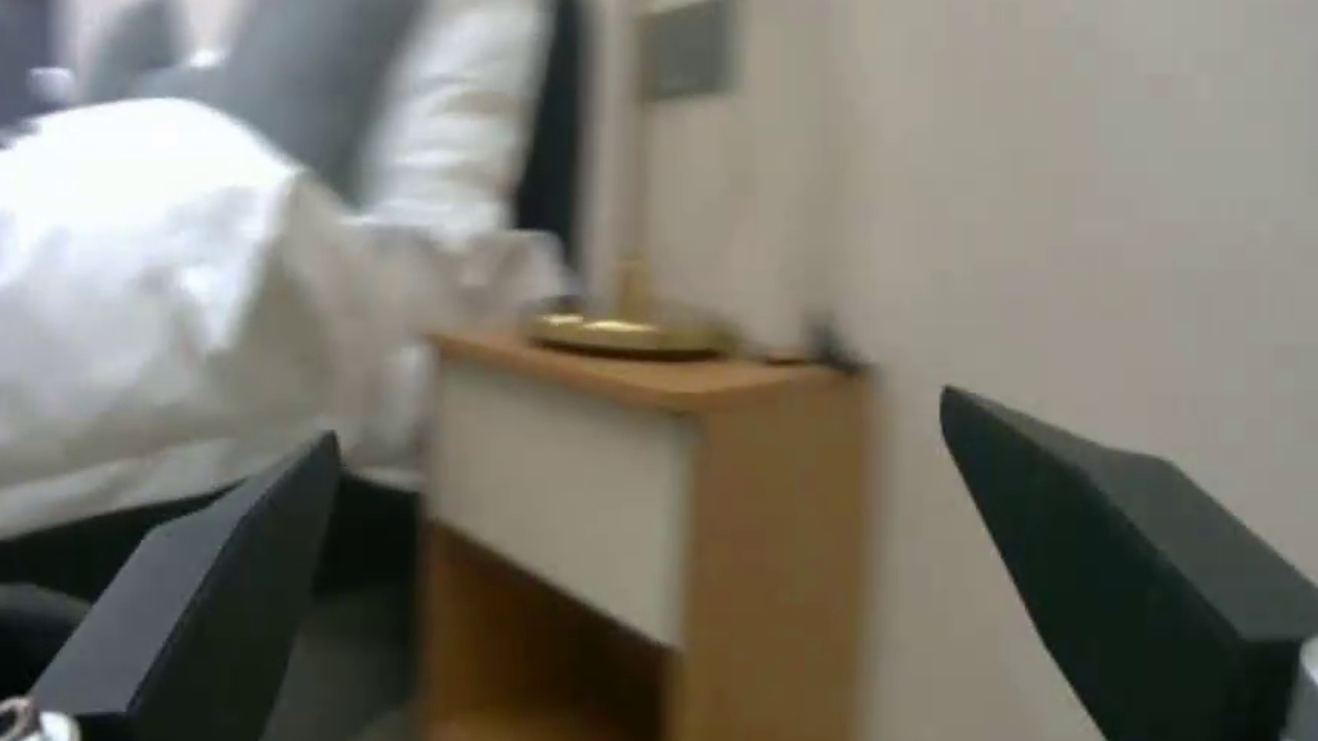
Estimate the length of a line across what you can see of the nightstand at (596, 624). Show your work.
Actual size: about 48.6 cm
Edge pixels: (424, 615), (856, 640)
Apparent size = sqrt((856 - 424)^2 + (640 - 615)^2) = 433 px
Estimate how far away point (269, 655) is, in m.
0.101
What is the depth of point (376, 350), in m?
0.852
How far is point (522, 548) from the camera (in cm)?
74.8
